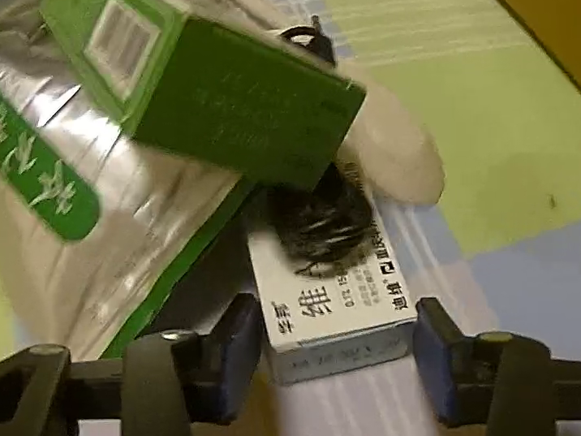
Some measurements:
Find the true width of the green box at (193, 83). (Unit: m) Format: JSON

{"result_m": 0.033}

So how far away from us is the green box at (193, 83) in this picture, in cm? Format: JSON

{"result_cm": 12.7}

